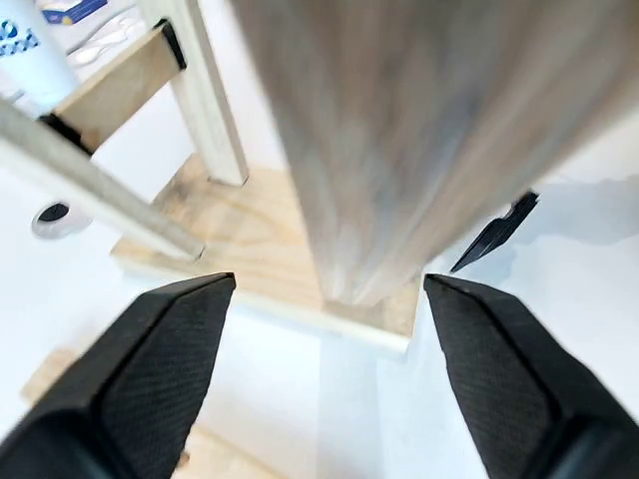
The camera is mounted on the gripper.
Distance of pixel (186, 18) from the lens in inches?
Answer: 7.0
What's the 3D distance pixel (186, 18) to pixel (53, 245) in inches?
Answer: 8.9
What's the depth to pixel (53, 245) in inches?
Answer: 10.6
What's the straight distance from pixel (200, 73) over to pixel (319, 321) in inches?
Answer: 7.4
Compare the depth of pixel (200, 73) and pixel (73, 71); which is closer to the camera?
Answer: pixel (200, 73)
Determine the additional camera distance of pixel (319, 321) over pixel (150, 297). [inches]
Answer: 5.8
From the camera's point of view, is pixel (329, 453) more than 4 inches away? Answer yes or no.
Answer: Yes
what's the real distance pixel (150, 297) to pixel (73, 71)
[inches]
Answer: 20.2
